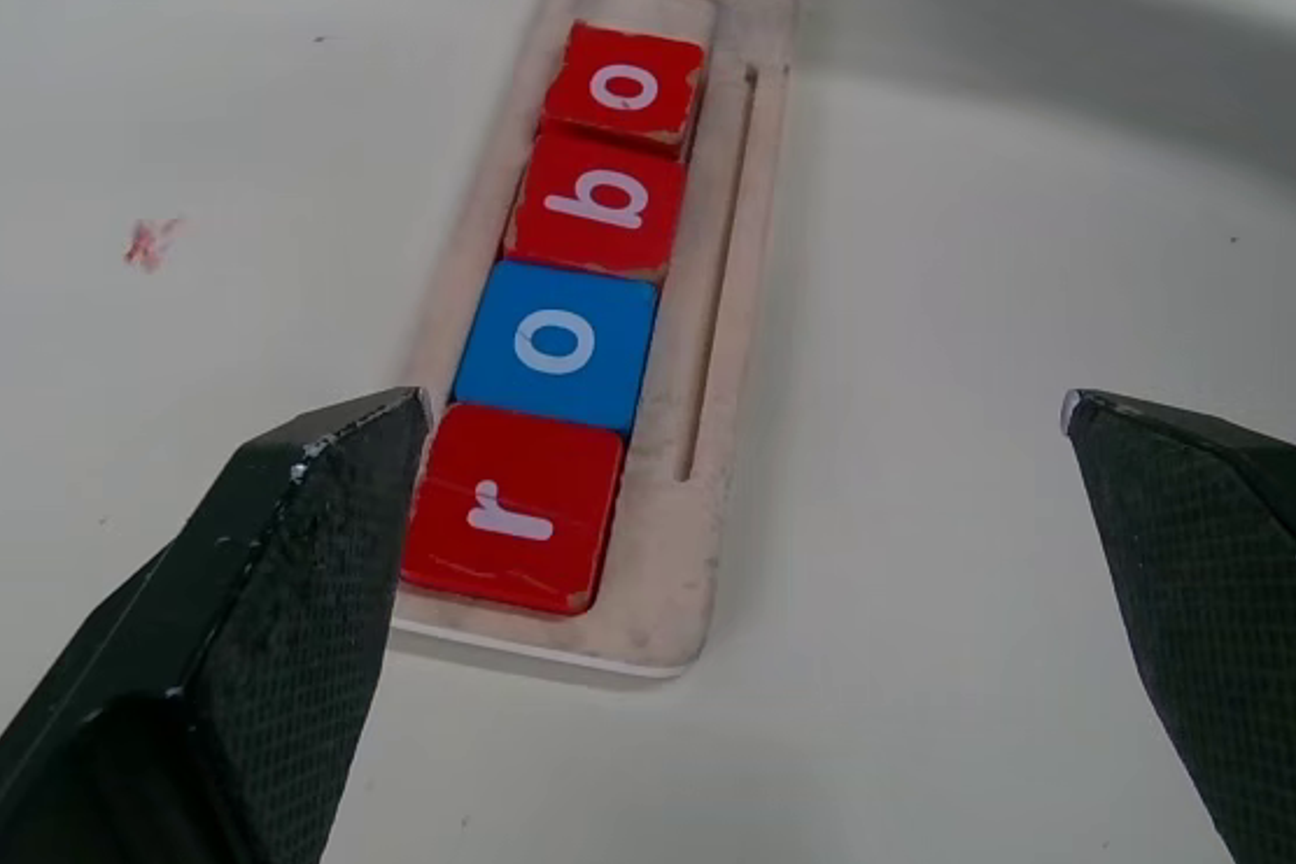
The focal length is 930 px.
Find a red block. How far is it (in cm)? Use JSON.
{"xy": [513, 499], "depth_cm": 14.9}
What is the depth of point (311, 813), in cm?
7.1
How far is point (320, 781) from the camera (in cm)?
7.3
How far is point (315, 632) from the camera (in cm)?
7.2
